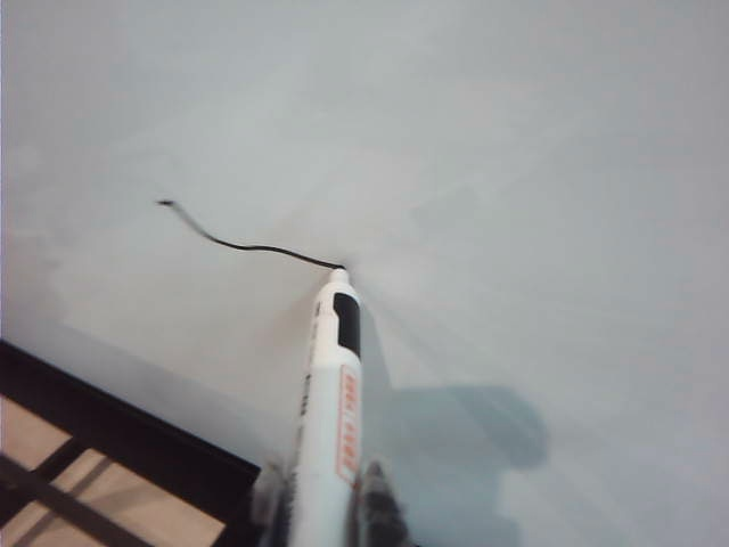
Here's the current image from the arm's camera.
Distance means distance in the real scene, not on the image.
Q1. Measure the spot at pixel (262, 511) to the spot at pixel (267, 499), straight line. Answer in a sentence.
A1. The spot at pixel (262, 511) and the spot at pixel (267, 499) sit about 0.1 in from each other.

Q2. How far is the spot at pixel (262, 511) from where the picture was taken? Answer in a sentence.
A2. The distance between the lens and the spot at pixel (262, 511) is 3.3 in.

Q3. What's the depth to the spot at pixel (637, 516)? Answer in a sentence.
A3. The camera sees the spot at pixel (637, 516) at a depth of 8.3 in.

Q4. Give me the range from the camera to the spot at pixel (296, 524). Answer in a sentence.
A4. The estimated depth of the spot at pixel (296, 524) from the camera is 3.4 in.

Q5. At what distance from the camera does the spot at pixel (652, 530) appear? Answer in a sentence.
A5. The depth at the spot at pixel (652, 530) is 8.3 in.

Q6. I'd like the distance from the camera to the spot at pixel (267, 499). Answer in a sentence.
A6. The spot at pixel (267, 499) has a depth from the camera of 3.3 in.

